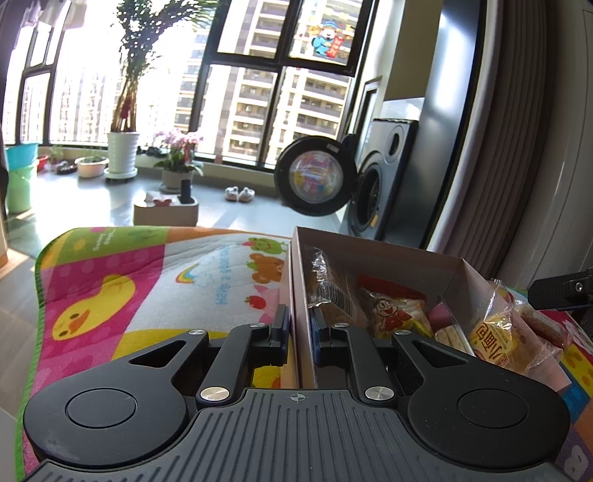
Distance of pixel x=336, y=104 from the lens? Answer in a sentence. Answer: The scene depth at pixel x=336, y=104 is 92 inches.
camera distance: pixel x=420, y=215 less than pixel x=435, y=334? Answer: no
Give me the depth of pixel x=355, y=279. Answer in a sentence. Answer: The camera sees pixel x=355, y=279 at a depth of 10 inches.
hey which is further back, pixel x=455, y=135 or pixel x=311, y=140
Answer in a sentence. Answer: Comparing pixel x=311, y=140 and pixel x=455, y=135, the more distant object is pixel x=311, y=140.
